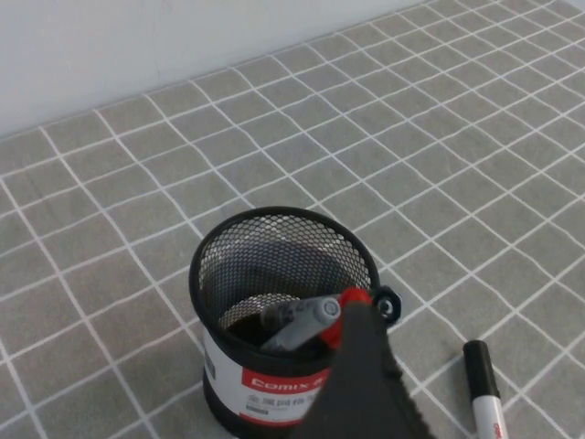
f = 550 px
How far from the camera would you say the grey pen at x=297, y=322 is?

22.5 cm

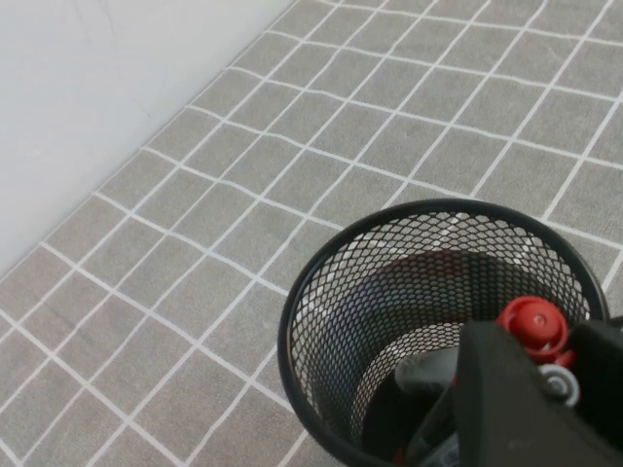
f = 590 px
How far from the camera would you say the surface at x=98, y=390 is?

30.9 cm

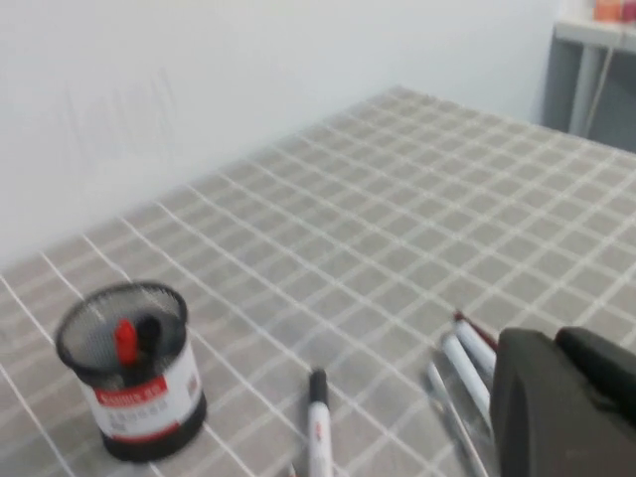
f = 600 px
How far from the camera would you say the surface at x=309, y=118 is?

87.8 cm

